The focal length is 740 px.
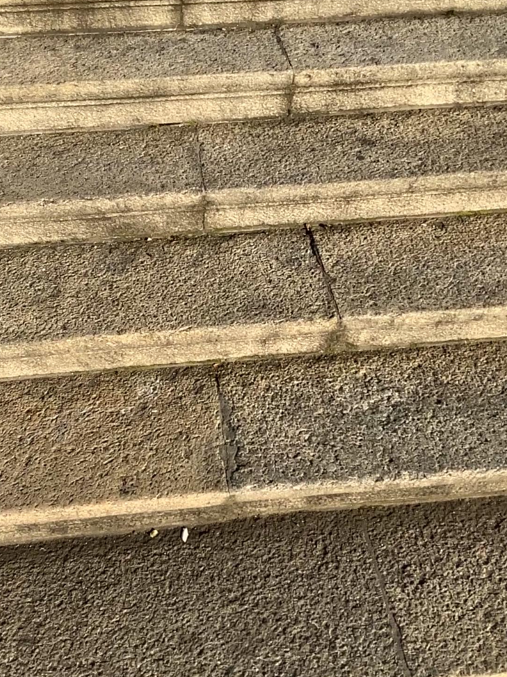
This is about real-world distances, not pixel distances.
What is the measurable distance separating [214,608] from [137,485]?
254 mm

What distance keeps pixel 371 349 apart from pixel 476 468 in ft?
1.11

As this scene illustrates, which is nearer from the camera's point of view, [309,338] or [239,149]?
[309,338]

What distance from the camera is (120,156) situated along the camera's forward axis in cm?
175

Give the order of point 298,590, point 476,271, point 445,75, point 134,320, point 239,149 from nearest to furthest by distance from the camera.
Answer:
1. point 298,590
2. point 134,320
3. point 476,271
4. point 239,149
5. point 445,75

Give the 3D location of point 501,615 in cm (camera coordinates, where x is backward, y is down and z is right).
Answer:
(-134, 48, 43)

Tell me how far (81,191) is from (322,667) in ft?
3.51

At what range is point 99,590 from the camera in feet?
4.49

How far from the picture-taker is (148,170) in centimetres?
170

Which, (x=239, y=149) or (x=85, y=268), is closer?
(x=85, y=268)

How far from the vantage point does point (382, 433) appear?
1470 millimetres

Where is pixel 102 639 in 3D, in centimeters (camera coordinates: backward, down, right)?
(-129, 51, -26)

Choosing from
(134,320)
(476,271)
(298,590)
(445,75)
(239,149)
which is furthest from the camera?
(445,75)

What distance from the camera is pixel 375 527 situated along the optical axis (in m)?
1.48

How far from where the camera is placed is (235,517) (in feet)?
4.83

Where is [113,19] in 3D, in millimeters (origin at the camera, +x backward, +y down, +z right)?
(-1942, -861, -379)

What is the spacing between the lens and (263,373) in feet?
5.26

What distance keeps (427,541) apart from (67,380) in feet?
2.61

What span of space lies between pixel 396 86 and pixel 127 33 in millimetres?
739

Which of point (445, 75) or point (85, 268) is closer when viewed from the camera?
point (85, 268)

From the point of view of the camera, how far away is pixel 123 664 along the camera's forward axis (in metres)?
1.26

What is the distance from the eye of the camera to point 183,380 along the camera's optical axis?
159 centimetres

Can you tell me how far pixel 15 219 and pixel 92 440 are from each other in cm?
54
